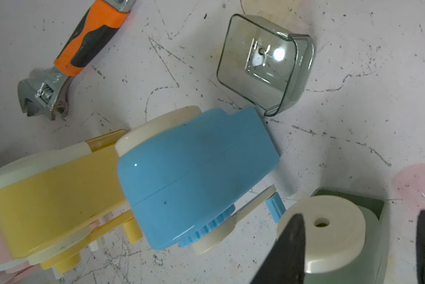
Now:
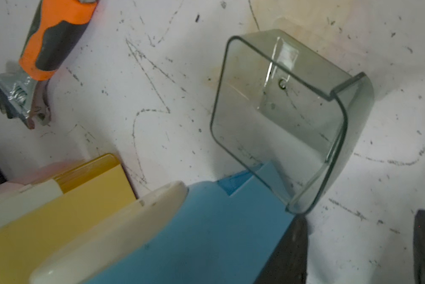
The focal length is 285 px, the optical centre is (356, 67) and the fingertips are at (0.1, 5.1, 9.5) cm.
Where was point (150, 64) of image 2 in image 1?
[167, 52]
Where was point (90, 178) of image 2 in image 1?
[111, 143]
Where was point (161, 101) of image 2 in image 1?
[173, 79]
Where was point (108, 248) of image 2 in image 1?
[161, 123]
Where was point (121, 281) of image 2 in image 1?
[170, 140]
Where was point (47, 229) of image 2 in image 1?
[81, 176]
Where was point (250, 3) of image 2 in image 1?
[241, 3]
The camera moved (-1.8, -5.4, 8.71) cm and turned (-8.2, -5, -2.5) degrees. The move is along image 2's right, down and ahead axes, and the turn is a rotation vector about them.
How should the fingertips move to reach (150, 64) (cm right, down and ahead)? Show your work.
Match in image 1: (167, 52)
Lens distortion: small
Corrected for the turn = (167, 52) rotated by (8.2, 5, 2.5) degrees = (199, 5)
Parallax in y = 5 - 64 = -59 px
Pixels from centre = 5 - 67 = -62 px
Depth = (focal length * move down - pixels from centre * move ahead) / parallax = (285 * (-5.4) - (-62) * 8.71) / (-59) = (-1539 - (-540.02)) / (-59) = -998.98 / (-59) = 16.9 cm
Right of the camera = (x - centre x) * depth / focal length = (150 - 356) * 16.9 / 285 = -12.2 cm
Down from the camera = (y - centre y) * depth / focal length = (64 - 67) * 16.9 / 285 = -0.2 cm
Offset = (right, down, depth) - fingertips = (-12.2, -0.2, 16.9) - (0.1, 5.1, 9.5) = (-12.3, -5.3, 7.4) cm
Between the fingers? no
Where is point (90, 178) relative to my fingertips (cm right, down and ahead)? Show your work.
Match in image 1: (111, 143)
Lens distortion: small
Corrected for the turn = (111, 143) rotated by (8.2, 5, 2.5) degrees = (154, 88)
Parallax in y = 88 - 178 = -90 px
Pixels from centre = 88 - 67 = 21 px
Depth = (focal length * move down - pixels from centre * move ahead) / parallax = (285 * (-5.4) - 21 * 8.71) / (-90) = (-1539 - 182.91) / (-90) = -1721.91 / (-90) = 19.1 cm
Right of the camera ≈ -17.9 cm
Down from the camera ≈ 7.0 cm
Offset = (right, down, depth) - fingertips = (-17.9, 7.0, 19.1) - (0.1, 5.1, 9.5) = (-18.0, 1.9, 9.6) cm
Between the fingers? no
